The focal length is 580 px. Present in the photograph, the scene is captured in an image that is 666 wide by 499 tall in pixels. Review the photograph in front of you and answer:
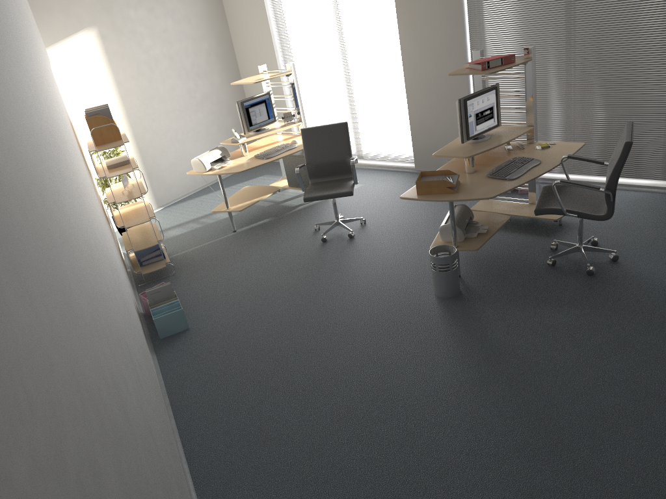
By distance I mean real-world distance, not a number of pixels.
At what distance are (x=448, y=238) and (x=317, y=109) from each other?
382cm

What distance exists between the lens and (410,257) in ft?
17.1

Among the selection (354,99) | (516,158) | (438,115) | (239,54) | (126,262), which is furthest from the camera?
(239,54)

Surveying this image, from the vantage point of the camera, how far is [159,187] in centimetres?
764

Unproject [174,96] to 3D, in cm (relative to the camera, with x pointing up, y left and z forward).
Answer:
(202, 209, 760)

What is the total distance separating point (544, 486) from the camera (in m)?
2.83

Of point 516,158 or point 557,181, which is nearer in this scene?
point 557,181

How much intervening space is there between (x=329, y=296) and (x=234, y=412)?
1426 millimetres

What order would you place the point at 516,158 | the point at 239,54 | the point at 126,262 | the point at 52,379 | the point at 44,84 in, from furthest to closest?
the point at 239,54
the point at 126,262
the point at 516,158
the point at 44,84
the point at 52,379

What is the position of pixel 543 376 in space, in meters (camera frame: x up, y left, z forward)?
(-0.78, -1.29, 3.52)

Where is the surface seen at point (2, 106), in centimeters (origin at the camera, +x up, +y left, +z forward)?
(36, 83, 146)

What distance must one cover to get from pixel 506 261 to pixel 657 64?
2254 mm

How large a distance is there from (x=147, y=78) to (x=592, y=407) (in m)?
6.31

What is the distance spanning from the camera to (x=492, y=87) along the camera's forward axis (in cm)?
491

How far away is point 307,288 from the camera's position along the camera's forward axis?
504 centimetres

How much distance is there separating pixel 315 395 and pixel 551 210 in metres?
2.23

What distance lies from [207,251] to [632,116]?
173 inches

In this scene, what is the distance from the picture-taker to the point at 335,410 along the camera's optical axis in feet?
11.8

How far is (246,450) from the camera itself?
341 cm

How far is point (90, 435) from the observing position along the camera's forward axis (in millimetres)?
1076

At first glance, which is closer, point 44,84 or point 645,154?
point 44,84

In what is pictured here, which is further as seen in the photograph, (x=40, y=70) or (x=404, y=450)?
(x=40, y=70)

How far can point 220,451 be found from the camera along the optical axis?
3.44 meters
